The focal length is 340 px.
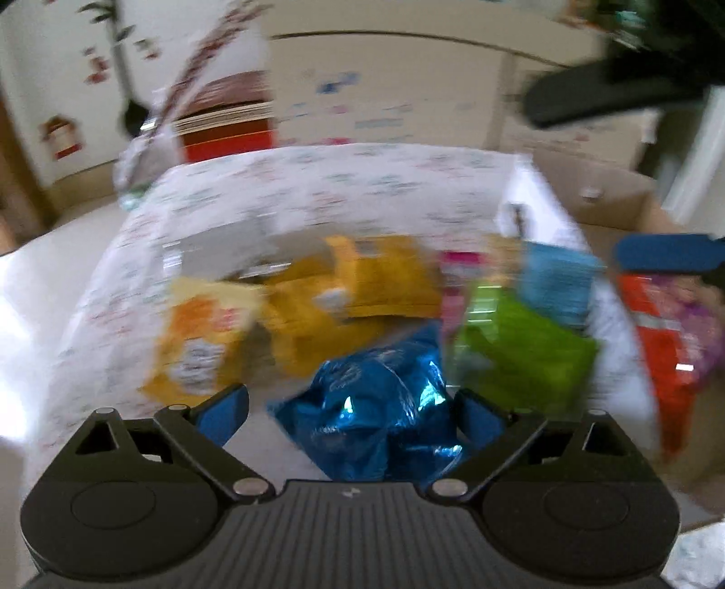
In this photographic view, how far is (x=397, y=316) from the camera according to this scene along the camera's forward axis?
217mm

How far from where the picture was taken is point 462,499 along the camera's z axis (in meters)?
0.057

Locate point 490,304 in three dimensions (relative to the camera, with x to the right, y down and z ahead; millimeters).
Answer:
(71, -4, 162)

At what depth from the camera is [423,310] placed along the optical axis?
0.209m

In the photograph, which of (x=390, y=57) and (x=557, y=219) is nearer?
(x=557, y=219)

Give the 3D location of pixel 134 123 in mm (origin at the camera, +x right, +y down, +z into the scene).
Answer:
(-624, -539, 707)

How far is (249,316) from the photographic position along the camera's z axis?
0.197 m

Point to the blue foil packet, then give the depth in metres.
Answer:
(381,408), 0.119 metres

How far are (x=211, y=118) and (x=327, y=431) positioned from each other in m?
0.570

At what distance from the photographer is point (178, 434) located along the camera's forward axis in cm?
7.6

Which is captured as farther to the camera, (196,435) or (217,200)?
(217,200)

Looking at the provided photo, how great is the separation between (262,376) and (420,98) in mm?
334

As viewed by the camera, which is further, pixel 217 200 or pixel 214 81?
pixel 214 81

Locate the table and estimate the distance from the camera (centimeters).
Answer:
(317,181), 32.1 centimeters

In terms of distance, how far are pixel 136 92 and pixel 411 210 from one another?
2.906 feet

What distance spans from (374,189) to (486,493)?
29.7 cm

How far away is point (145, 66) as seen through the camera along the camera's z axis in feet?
1.897

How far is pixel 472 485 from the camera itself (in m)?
0.061

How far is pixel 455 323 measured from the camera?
0.201 meters
